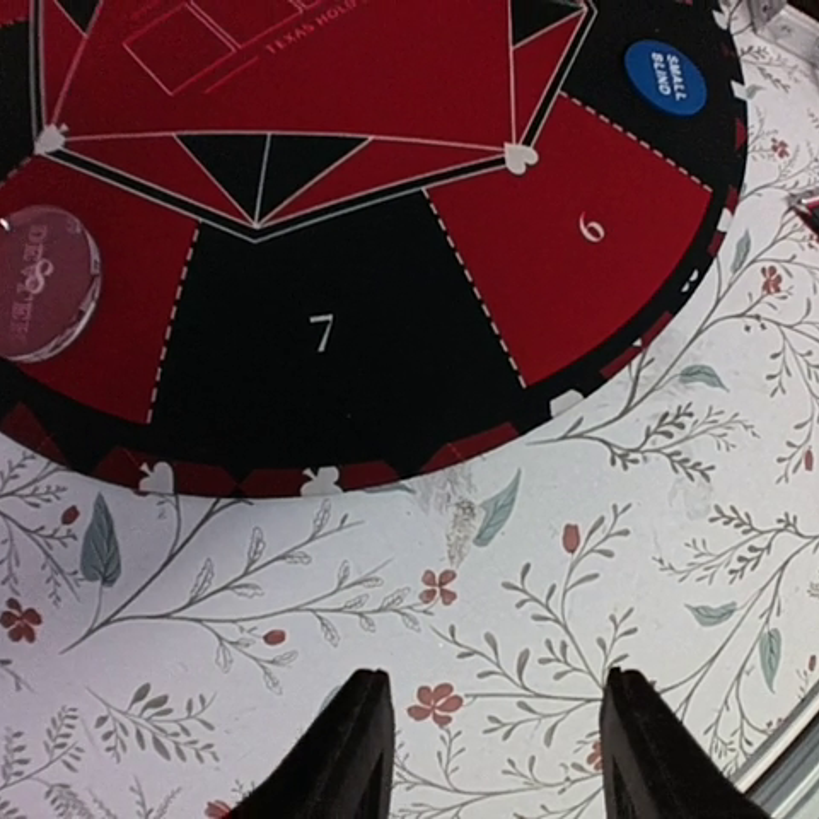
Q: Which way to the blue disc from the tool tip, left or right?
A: right
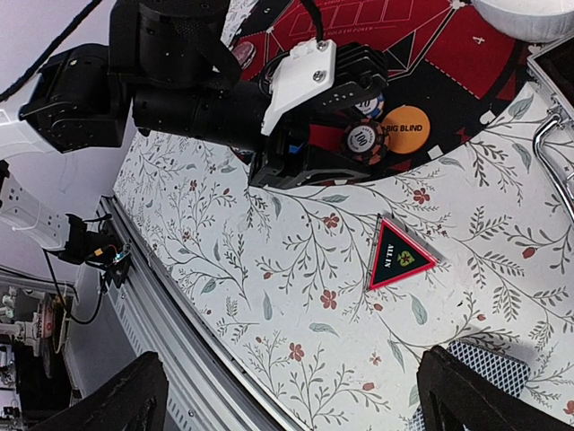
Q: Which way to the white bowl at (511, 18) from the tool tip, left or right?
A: right
